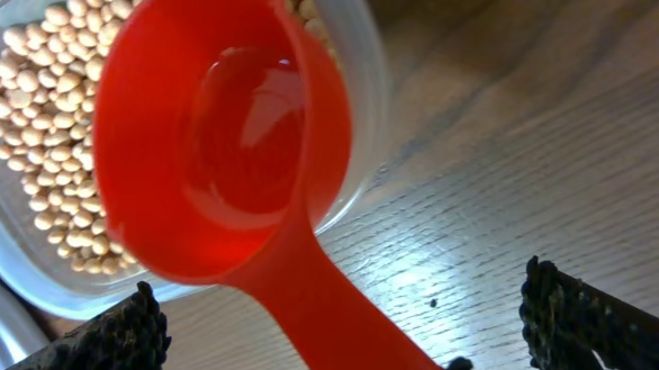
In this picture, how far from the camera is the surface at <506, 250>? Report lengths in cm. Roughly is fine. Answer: 16 cm.
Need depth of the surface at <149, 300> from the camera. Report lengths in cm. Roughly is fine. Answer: 10 cm.
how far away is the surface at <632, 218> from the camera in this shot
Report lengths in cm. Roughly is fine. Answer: 14 cm.
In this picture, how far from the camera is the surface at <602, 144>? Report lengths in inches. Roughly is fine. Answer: 5 in.
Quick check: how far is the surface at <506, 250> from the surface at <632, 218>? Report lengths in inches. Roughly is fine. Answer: 2 in.
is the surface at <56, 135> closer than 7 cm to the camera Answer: No.
